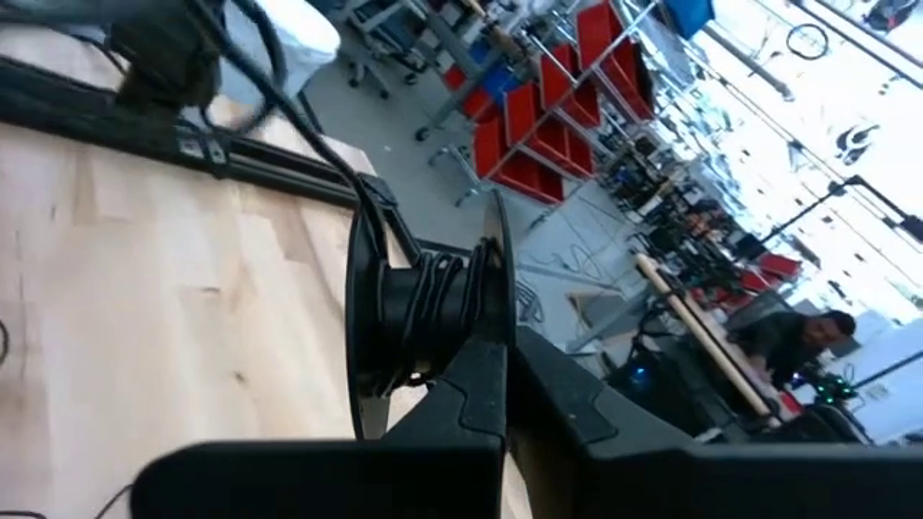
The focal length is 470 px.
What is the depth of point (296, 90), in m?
1.755
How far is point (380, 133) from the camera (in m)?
3.116
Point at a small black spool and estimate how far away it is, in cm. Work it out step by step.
Pixel: (437, 302)
Endpoints: (347, 323), (514, 309)
Size in pixels = sqrt((514 - 347)^2 + (323 - 309)^2) = 168 px
Actual size ≈ 4.0 cm
Depth = focal length * actual size / size in pixels = 470 * 4.0 / 168 = 11.2 cm
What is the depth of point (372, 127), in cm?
311.1
